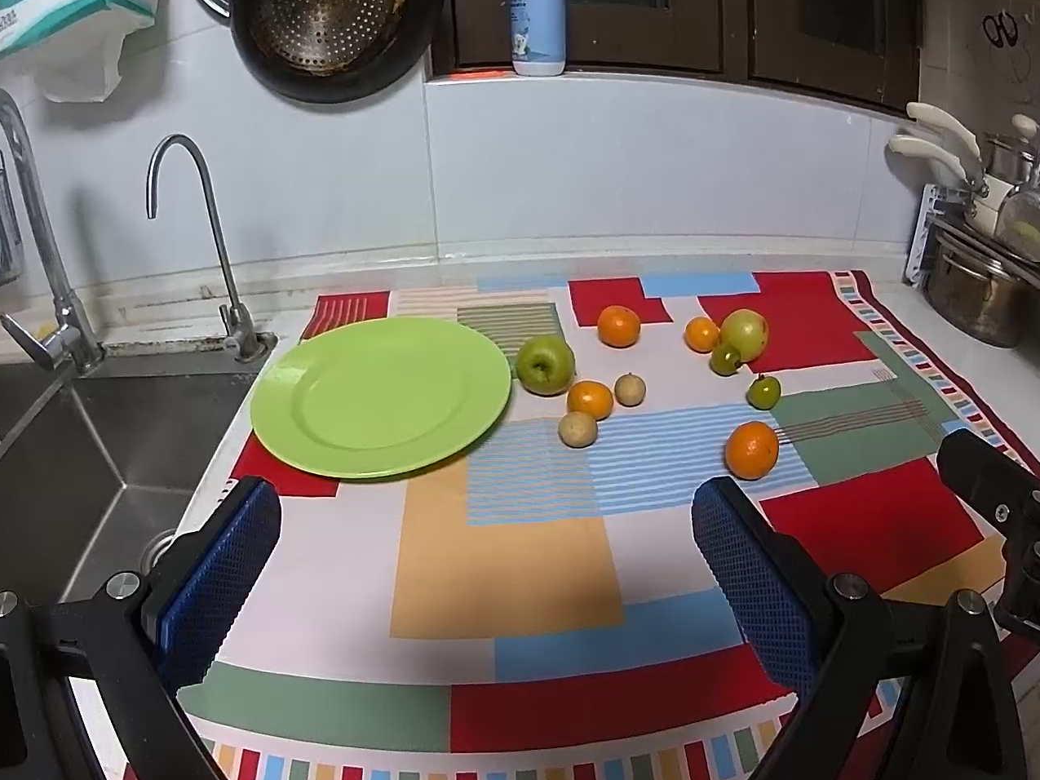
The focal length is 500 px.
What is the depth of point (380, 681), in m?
0.208
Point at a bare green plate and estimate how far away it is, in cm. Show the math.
Location: (382, 408)
Opposite edges: (250, 423), (511, 373)
Apparent size = sqrt((511 - 250)^2 + (423 - 373)^2) = 266 px
Physical size: about 21.8 cm
Distance from the camera = focal length * physical size / apparent size = 500 * 21.8 / 266 = 41.0 cm
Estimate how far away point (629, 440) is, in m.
0.361
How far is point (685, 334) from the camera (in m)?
0.466
